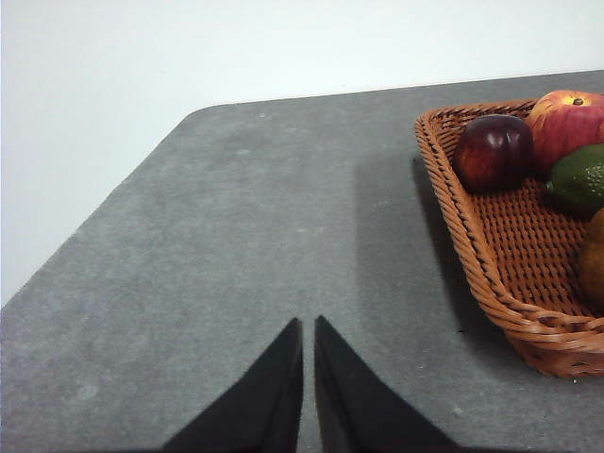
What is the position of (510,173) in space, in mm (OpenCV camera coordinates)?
(163, -44, 350)

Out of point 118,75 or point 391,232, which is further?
point 118,75

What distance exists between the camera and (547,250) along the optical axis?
0.993 ft

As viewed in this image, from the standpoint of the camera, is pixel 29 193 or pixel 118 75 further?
pixel 29 193

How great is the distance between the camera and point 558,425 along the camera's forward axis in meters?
0.210

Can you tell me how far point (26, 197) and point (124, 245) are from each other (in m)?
0.587

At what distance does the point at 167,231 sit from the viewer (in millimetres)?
406

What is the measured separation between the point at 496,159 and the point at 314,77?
439mm

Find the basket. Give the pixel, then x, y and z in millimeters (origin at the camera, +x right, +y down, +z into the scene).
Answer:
(472, 256), at (87, 16, 230)

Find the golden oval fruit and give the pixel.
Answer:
(594, 265)

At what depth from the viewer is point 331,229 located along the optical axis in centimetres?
37.8

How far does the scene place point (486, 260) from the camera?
226mm

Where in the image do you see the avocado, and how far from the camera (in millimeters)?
[580,180], 307 millimeters

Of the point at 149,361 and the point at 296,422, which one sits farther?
the point at 149,361

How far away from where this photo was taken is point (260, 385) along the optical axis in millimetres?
86

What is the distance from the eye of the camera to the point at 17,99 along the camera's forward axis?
2.463 feet

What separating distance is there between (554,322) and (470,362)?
2.75 inches

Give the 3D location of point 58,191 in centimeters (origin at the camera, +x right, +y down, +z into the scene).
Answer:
(-48.5, -7.0, 83.6)

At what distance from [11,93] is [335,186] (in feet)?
2.129

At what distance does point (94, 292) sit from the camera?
0.342m
